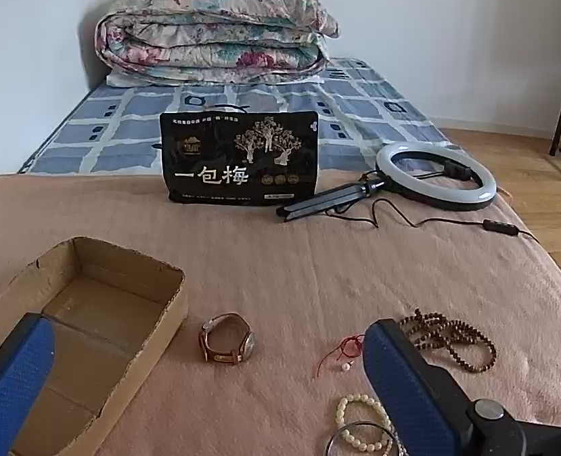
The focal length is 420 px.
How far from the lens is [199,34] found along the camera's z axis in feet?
3.72

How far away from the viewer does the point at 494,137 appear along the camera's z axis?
6.328 feet

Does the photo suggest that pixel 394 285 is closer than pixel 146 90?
Yes

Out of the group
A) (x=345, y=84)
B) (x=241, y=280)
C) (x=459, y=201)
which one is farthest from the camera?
(x=345, y=84)

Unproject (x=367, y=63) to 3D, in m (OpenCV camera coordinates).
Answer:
(0.402, -0.710, 1.714)

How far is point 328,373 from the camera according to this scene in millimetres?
416

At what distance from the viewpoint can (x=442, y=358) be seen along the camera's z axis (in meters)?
0.43

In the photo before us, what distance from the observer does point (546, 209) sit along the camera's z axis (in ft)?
4.54

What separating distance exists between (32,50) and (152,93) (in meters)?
0.42

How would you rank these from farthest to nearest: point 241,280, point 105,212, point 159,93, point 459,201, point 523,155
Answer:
point 523,155 → point 159,93 → point 459,201 → point 105,212 → point 241,280

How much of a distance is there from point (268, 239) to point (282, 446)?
30.9 centimetres

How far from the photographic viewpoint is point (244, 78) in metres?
1.23

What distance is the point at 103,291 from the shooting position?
46.7cm

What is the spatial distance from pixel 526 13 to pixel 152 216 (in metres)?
2.03

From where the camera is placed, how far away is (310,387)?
0.40m

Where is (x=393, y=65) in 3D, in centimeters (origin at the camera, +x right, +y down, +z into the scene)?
(53.0, -71.0, 173.4)

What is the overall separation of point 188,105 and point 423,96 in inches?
49.16

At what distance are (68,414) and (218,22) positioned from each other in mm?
1112

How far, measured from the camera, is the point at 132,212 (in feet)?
2.02

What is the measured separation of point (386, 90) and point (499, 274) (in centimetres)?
92.1

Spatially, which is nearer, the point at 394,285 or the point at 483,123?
the point at 394,285

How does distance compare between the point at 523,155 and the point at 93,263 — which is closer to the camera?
the point at 93,263

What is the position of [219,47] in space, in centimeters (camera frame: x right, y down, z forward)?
(-17.1, -54.5, 117.1)
